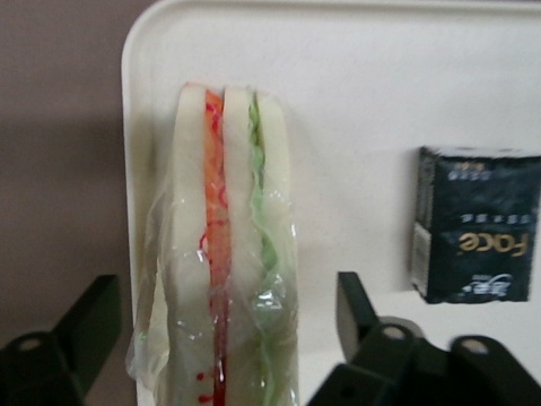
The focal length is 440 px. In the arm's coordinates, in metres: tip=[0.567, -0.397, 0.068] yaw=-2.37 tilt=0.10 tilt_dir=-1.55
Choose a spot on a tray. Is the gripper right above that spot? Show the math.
Tray: at (378, 55)
Where the gripper would land: (258, 280)
Gap right in the image: about 0.062 m
Gap up in the image: about 0.088 m
Image right, in the arm's axes = (cos(yaw), sin(yaw)) = (cos(-2.37), sin(-2.37)) = (-0.717, -0.697)
Image up, in the arm's axes = (-sin(yaw), cos(yaw)) = (0.697, -0.717)
Move = gap right * image right + gap up * image up = 0.062 * (-0.717, -0.697) + 0.088 * (0.697, -0.717) = (0.017, -0.106) m
New position = tip + move = (0.567, -0.397) + (0.017, -0.106) = (0.584, -0.503) m
Distance to move = sqrt(0.017^2 + (-0.106)^2) = 0.107 m
Lined up (within 0.02 m)? 0.107 >= 0.02, so no
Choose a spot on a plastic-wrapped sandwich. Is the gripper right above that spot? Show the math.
Plastic-wrapped sandwich: at (227, 236)
Where the gripper would land: (258, 280)
Gap right in the image: about -0.012 m
Gap up in the image: about 0.017 m
Image right, in the arm's axes = (cos(yaw), sin(yaw)) = (cos(-2.37), sin(-2.37)) = (-0.717, -0.697)
Image up, in the arm's axes = (-sin(yaw), cos(yaw)) = (0.697, -0.717)
Move = gap right * image right + gap up * image up = -0.012 * (-0.717, -0.697) + 0.017 * (0.697, -0.717) = (0.020, -0.004) m
New position = tip + move = (0.567, -0.397) + (0.020, -0.004) = (0.587, -0.401) m
Distance to move = sqrt(0.020^2 + (-0.004)^2) = 0.02040 m
Lined up (within 0.02 m)? 0.02040 >= 0.02, so no
